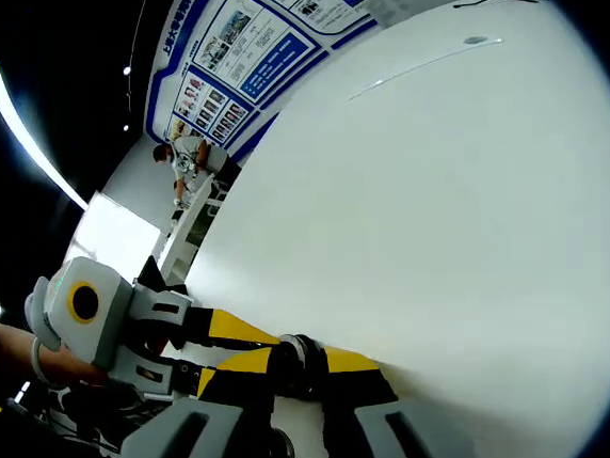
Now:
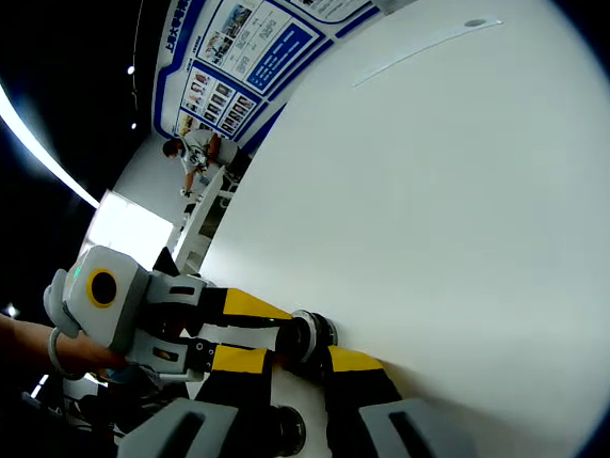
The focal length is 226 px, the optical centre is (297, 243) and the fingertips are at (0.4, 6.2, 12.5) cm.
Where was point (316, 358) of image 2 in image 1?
[301, 383]
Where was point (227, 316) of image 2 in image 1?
[212, 338]
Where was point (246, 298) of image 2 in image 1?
[232, 320]
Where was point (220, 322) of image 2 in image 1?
[205, 343]
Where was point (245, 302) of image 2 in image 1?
[231, 324]
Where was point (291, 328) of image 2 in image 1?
[281, 350]
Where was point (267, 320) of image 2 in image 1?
[254, 344]
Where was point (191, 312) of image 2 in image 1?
[175, 331]
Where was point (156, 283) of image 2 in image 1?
[139, 298]
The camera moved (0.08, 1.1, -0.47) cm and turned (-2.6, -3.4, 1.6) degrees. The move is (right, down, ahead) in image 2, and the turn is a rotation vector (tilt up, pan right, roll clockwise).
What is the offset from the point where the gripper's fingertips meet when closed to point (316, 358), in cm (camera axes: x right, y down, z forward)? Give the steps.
Match in image 1: (301, 383)
Lens distortion: too large to triangulate
Depth by eye ~ 12.1 cm
Right of the camera ~ 1.1 cm
Down from the camera ~ 6.8 cm
Offset = (right, down, depth) - fingertips = (1.1, 6.8, 12.1) - (0.4, 6.2, 12.5) = (0.7, 0.6, -0.4) cm
Would closing now pinch that exact spot? yes
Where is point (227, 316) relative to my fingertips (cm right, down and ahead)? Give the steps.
Match in image 1: (212, 338)
Lens distortion: too large to triangulate
Depth by eye ~ 13.8 cm
Right of the camera ~ -4.6 cm
Down from the camera ~ 4.8 cm
Offset = (right, down, depth) - fingertips = (-4.6, 4.8, 13.8) - (0.4, 6.2, 12.5) = (-5.0, -1.4, 1.3) cm
Would closing now pinch that exact spot? maybe
